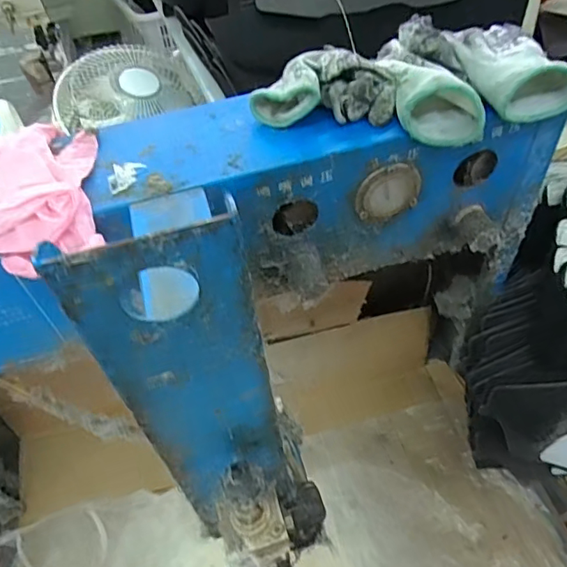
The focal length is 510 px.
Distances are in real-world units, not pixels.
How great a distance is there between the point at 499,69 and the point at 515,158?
0.083m

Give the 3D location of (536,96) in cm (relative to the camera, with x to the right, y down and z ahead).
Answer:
(20.0, -14.8, 40.5)

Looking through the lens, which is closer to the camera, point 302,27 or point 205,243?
point 205,243

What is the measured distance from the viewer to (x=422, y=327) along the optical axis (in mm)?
713

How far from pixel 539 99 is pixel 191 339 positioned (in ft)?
1.190

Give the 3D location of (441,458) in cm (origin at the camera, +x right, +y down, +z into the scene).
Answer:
(20.8, 23.1, 67.4)

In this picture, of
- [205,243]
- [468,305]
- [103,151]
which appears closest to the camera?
[205,243]

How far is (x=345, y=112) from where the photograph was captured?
15.58 inches

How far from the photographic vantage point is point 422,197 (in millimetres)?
444

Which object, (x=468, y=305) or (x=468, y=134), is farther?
(x=468, y=305)

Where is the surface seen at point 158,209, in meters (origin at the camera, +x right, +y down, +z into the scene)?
(-0.087, -0.052, 0.359)

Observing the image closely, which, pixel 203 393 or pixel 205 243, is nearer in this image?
pixel 205 243

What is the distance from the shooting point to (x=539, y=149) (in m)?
0.447

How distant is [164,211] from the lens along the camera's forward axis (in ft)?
1.166

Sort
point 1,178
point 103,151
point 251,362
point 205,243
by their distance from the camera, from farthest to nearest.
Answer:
1. point 103,151
2. point 1,178
3. point 251,362
4. point 205,243

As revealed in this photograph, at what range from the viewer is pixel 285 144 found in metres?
0.399

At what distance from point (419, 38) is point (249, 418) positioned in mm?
345

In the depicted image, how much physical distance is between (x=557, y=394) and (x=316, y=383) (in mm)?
305

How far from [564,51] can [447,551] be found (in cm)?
92.2

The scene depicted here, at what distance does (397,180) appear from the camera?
425 mm

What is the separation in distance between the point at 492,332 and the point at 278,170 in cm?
33.6

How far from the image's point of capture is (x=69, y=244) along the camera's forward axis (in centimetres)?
35.4

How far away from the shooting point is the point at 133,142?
412mm
